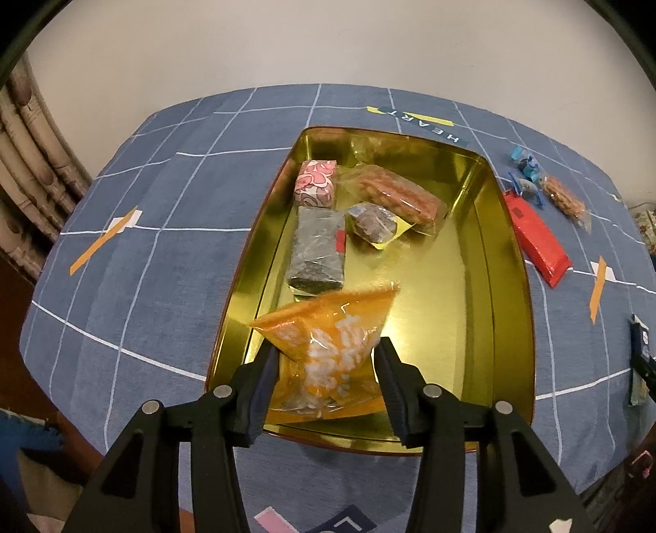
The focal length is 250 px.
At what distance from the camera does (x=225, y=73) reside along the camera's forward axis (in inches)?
13.45

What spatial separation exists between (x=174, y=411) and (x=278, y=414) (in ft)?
0.164

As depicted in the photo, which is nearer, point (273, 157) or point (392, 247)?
point (392, 247)

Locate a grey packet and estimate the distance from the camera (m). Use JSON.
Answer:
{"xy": [320, 250], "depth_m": 0.161}

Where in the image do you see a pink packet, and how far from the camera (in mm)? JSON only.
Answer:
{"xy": [316, 189], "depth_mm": 194}

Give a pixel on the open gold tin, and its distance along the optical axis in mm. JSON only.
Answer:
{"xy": [504, 328], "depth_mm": 142}

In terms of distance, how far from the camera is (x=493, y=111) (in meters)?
0.338

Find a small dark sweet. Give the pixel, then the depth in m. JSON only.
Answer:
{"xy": [375, 224], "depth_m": 0.175}

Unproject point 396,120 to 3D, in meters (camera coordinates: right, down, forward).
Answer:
(0.098, -0.222, 0.295)

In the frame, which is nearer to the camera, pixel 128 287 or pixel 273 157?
pixel 128 287

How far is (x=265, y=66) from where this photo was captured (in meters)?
0.336

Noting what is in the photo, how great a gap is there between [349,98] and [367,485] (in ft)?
1.542

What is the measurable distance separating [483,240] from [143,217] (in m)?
0.344

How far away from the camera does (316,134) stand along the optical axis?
0.203m

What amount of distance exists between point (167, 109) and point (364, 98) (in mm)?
434

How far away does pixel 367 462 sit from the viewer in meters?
0.124

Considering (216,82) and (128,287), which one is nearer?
(128,287)

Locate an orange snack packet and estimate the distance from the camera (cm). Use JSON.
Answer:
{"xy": [328, 340], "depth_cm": 10.0}

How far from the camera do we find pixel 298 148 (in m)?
0.194

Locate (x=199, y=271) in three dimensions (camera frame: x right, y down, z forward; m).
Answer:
(-0.105, -0.006, 0.190)

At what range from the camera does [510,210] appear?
0.654 feet

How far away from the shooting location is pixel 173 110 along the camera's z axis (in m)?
0.376
